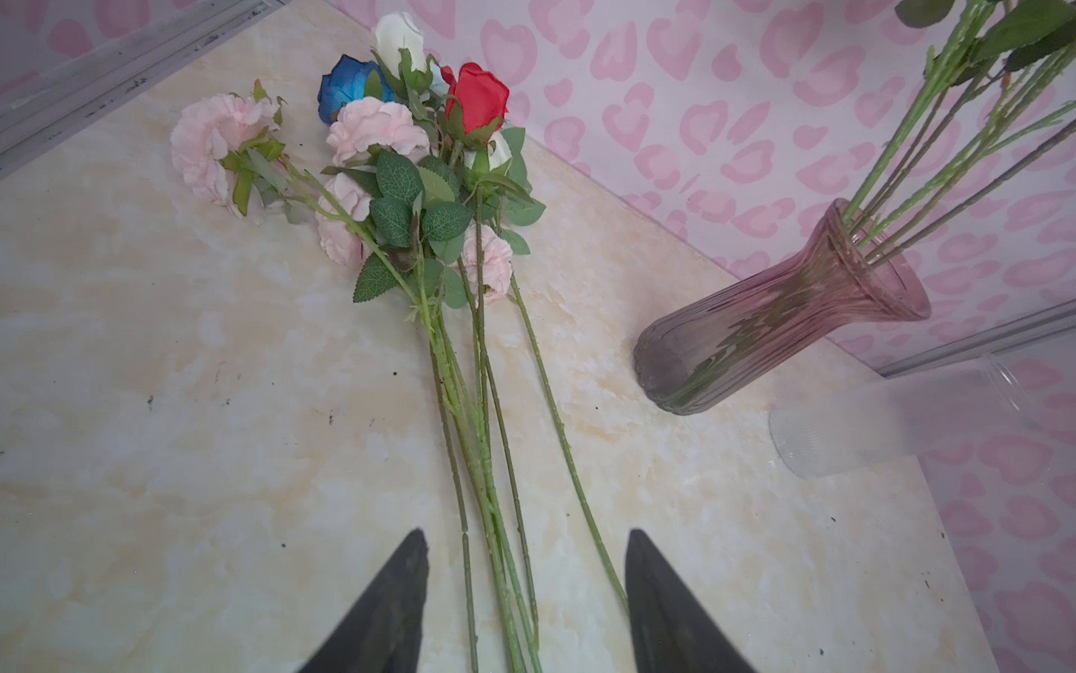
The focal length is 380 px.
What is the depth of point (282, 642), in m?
0.201
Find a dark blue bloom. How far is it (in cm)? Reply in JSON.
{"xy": [342, 90], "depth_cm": 33.4}
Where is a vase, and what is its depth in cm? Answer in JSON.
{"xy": [715, 344], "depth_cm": 35.0}
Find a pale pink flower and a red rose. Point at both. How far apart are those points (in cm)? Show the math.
Pale pink flower: at (371, 122), depth ~ 26.9 cm
Red rose: at (479, 92), depth ~ 30.7 cm
Difference across the image ~ 8.5 cm
Depth difference = 30.7 - 26.9 = 3.8 cm
Total distance = sqrt(difference across the image**2 + depth difference**2) = sqrt(8.5**2 + 3.8**2) = 9.3 cm
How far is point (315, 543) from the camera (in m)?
0.225
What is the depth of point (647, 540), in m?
0.087
